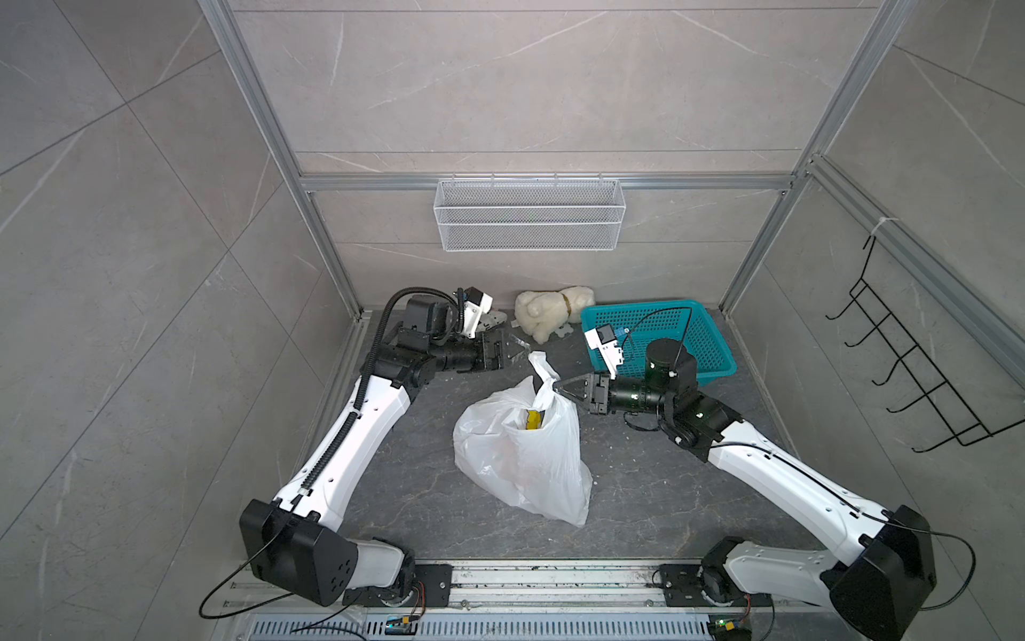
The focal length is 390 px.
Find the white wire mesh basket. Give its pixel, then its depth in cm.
(546, 221), 95.7 cm
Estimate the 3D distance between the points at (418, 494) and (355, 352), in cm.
49.1
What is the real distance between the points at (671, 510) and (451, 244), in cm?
80.2
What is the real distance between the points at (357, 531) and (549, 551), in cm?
40.4
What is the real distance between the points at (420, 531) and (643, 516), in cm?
47.6
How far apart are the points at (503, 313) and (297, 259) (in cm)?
56.1
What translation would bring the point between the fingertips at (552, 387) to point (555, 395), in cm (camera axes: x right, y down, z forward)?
0.5, 1.5, 0.3
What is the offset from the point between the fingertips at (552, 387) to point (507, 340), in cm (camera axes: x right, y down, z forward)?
-7.8, -8.2, -3.1
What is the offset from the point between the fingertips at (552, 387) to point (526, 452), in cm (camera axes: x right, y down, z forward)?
-4.6, 12.1, 2.8
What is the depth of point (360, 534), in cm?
81.9
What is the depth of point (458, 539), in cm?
81.0
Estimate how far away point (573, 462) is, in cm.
70.6
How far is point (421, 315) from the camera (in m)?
0.565
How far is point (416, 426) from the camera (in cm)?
97.2
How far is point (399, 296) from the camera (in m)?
0.594
